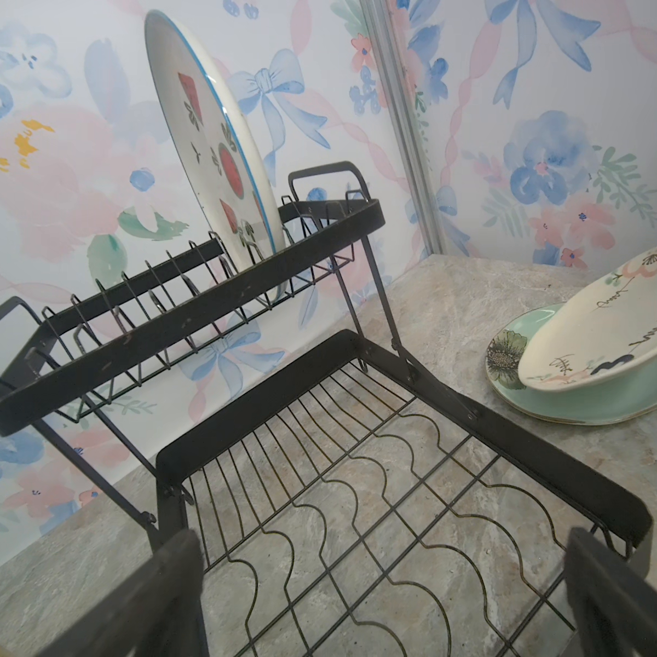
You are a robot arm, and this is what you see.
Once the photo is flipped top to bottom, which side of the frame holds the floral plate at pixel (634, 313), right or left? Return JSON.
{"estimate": "right"}

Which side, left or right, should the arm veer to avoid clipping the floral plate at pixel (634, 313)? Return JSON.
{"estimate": "left"}

